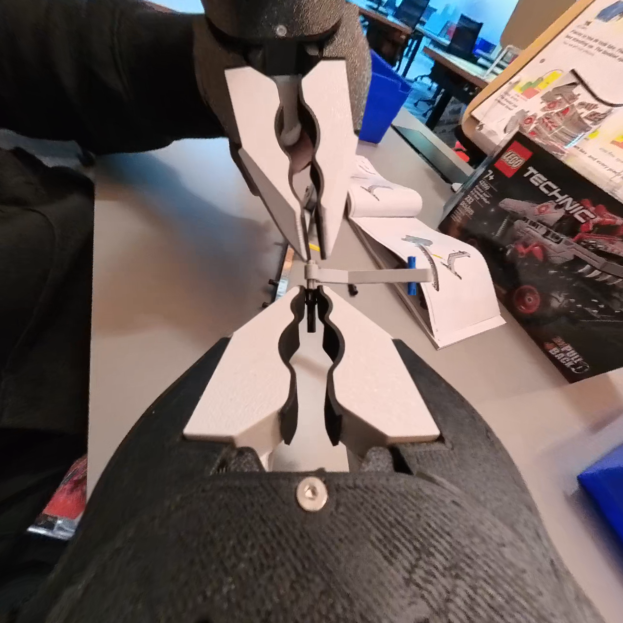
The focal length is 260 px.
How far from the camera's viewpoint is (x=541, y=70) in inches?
15.78

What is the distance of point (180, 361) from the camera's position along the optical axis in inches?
7.04

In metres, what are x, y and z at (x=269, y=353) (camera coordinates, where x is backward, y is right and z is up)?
(-0.088, -0.014, -0.014)

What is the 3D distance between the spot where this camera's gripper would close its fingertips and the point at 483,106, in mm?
532

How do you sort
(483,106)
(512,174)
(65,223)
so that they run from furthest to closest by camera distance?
1. (483,106)
2. (512,174)
3. (65,223)

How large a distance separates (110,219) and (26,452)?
18.0 centimetres

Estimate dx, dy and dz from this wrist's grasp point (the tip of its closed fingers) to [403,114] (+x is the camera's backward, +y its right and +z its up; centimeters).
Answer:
(-59.4, 26.4, 54.8)

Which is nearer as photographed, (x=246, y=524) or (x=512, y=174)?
(x=246, y=524)

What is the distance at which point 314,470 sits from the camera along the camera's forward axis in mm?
166

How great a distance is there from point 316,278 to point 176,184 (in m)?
0.231

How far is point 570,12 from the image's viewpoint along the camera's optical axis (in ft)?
1.281

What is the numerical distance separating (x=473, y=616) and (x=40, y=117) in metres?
0.370

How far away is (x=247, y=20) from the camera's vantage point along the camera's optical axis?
0.130 meters

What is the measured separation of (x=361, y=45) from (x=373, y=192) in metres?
0.222

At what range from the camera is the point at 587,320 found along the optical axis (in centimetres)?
27.1

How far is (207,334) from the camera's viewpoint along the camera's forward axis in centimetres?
19.6

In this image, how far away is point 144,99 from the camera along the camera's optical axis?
0.208 metres

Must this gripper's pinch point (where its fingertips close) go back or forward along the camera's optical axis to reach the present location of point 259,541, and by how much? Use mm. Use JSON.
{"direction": "back", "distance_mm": 109}

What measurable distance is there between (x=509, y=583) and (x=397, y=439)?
0.027m

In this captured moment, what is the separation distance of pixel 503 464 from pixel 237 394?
0.066 m

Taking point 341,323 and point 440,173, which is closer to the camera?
point 341,323

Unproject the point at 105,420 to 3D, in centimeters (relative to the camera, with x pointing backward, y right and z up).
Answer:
(-14.8, -11.7, -6.2)

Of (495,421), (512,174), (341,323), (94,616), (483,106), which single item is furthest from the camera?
(483,106)

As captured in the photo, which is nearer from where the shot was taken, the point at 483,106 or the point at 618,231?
the point at 618,231

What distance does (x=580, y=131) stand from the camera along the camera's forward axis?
1.163 feet

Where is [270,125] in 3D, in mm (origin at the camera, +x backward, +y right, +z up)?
(-134, -21, 95)

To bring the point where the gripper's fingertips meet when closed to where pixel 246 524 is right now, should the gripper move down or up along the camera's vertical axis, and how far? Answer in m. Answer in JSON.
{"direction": "down", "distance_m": 0.052}
